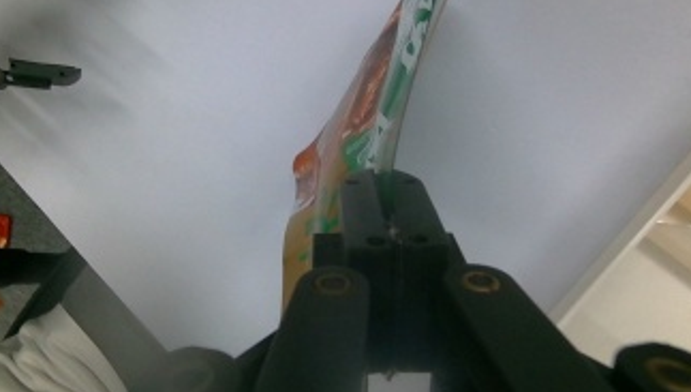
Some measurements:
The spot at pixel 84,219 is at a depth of 0.357 metres.
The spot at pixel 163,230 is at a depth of 0.339 metres.
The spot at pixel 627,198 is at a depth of 0.272 metres.
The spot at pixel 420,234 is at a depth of 0.089 metres.
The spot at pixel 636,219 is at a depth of 0.254 metres.
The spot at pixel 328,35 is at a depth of 0.310 metres.
